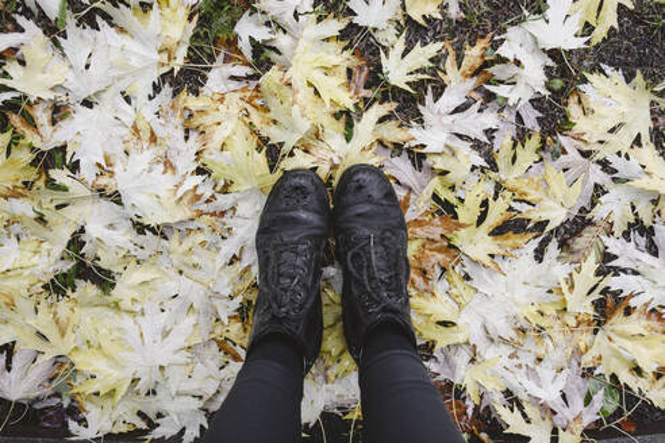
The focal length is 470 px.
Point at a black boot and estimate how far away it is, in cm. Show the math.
Position in the image: (291, 262)
Opposite edges: (296, 170), (304, 373)
Span in pixels = √((304 − 296)² + (373 − 170)²) = 203 px
Physical span ≈ 25.9 cm
Distance from the camera = focal length × physical span ÷ span in pixels = 470 × 25.9 ÷ 203 = 60.0 cm
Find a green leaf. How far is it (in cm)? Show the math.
Position in the image: (606, 396)
Opposite edges: (589, 378), (614, 411)
Span in pixels = √((614 − 589)² + (411 − 378)²) = 41 px
Physical span ≈ 5.5 cm
Distance from the camera = focal length × physical span ÷ span in pixels = 470 × 5.5 ÷ 41 = 63.0 cm
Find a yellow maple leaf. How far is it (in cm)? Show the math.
Position in the image: (322, 64)
Opposite edges: (315, 18), (327, 106)
Span in pixels = √((327 − 315)² + (106 − 18)²) = 89 px
Physical span ≈ 11.1 cm
Distance from the camera = focal length × physical span ÷ span in pixels = 470 × 11.1 ÷ 89 = 58.6 cm
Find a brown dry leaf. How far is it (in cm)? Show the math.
Position in the image: (483, 231)
Opposite edges: (475, 185), (499, 270)
Span in pixels = √((499 − 475)² + (270 − 185)²) = 88 px
Physical span ≈ 11.6 cm
Distance from the camera = focal length × physical span ÷ span in pixels = 470 × 11.6 ÷ 88 = 62.0 cm
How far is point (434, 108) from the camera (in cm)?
61.2
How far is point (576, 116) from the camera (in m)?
0.626
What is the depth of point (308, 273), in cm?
59.9
